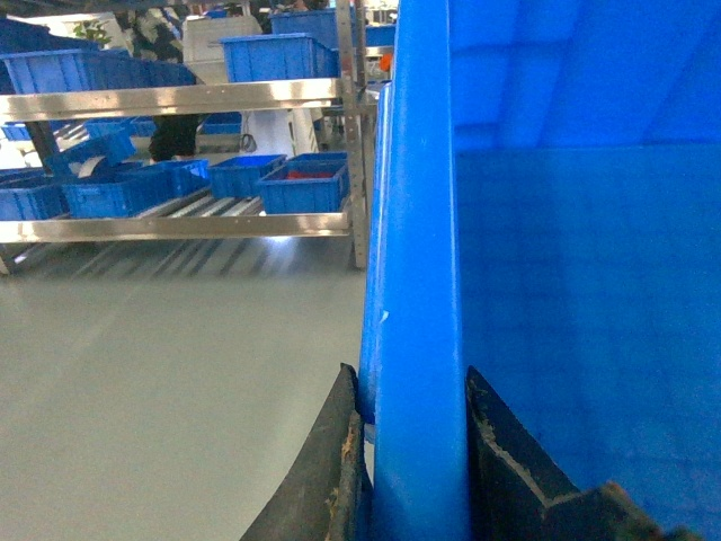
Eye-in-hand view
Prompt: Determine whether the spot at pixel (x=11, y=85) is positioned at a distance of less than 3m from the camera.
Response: Yes

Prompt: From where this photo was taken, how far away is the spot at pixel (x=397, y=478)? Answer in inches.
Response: 2.8in

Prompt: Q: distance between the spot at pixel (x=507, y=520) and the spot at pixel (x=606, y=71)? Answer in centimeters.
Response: 25.4cm

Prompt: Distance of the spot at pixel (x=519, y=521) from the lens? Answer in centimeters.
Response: 6.3cm

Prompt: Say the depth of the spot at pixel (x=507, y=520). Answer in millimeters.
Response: 64mm

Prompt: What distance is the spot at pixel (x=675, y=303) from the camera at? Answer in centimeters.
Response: 24.1cm

